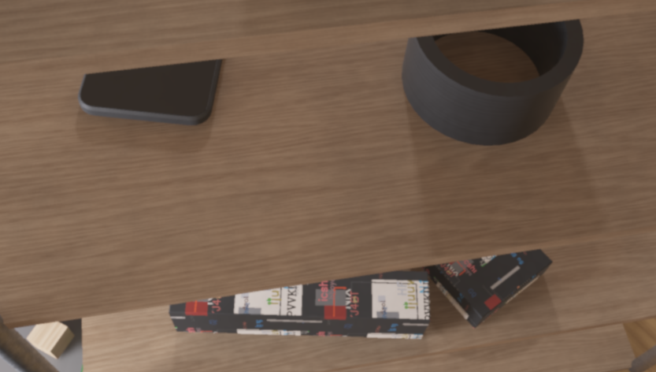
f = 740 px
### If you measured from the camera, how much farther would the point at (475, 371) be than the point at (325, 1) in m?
Approximately 0.534 meters.

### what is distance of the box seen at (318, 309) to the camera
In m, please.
0.528 meters from the camera.

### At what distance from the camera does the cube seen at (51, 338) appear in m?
0.728 meters, roughly.

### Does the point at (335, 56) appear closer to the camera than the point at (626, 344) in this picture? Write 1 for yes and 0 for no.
1

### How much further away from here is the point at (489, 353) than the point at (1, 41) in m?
Approximately 0.557 meters.

